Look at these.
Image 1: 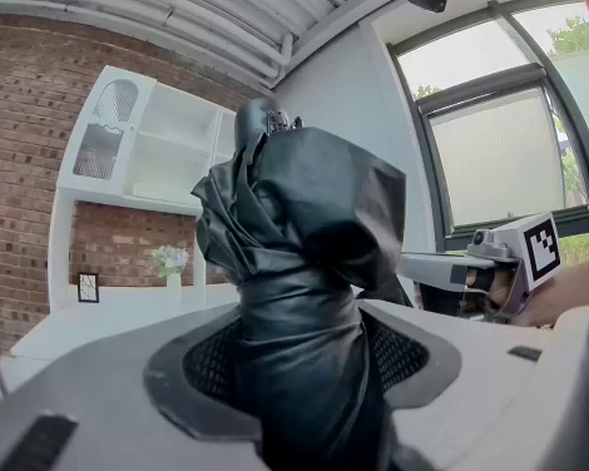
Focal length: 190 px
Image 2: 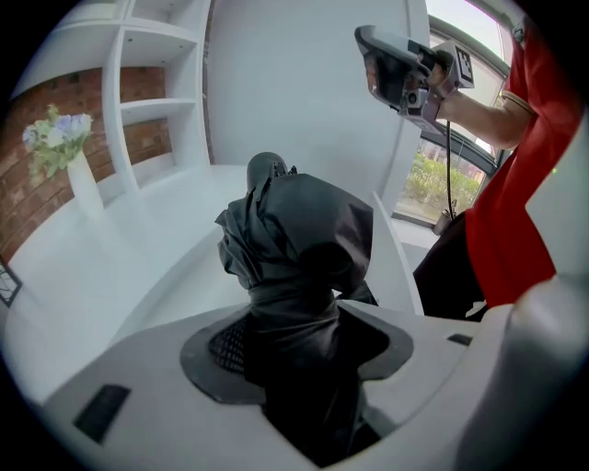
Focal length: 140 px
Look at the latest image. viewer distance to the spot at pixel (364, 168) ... 0.618 m
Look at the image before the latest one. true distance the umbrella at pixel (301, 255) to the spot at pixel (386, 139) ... 1.056 m
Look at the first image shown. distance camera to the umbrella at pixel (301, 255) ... 0.091 m
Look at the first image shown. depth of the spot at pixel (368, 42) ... 0.894 m
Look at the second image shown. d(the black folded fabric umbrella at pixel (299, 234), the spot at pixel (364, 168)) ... 0.712 m
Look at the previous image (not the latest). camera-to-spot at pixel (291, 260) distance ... 0.090 m
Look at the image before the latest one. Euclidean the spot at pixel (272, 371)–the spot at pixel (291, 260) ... 0.057 m
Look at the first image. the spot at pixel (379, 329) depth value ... 0.093 m
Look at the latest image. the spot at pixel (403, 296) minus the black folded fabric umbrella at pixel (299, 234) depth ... 0.063 m
